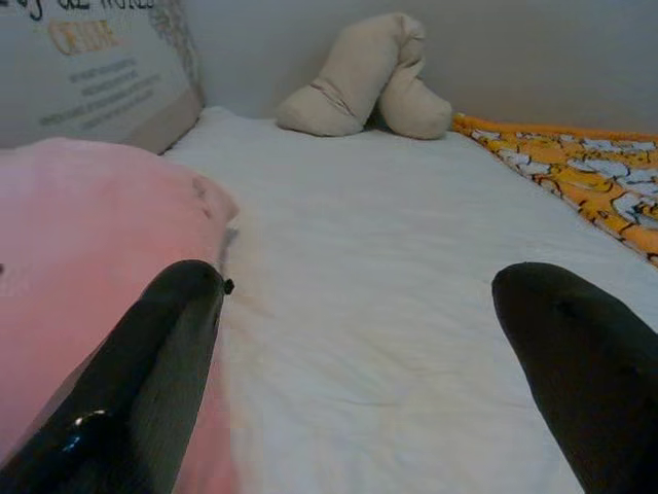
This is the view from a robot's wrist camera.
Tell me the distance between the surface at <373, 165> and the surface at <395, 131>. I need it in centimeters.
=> Around 30 centimeters, point to point.
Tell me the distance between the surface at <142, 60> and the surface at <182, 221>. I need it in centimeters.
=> Around 63 centimeters, point to point.
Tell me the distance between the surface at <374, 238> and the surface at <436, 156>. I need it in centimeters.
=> Around 46 centimeters, point to point.
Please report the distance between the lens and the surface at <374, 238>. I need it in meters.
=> Around 0.60 meters.
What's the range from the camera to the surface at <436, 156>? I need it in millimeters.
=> It's roughly 972 millimeters from the lens.
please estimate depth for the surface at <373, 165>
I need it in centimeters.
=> Looks like 87 centimeters.
